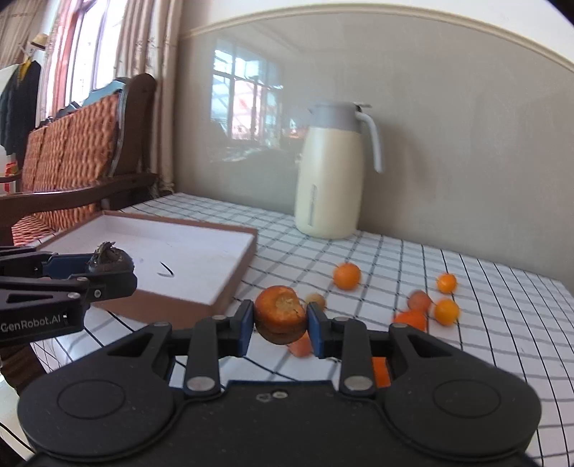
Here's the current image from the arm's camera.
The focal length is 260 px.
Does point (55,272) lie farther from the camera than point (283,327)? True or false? True
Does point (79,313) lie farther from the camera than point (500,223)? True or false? False
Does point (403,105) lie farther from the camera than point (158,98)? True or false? False
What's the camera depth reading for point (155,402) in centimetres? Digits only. 5
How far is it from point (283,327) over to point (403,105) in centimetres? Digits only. 57
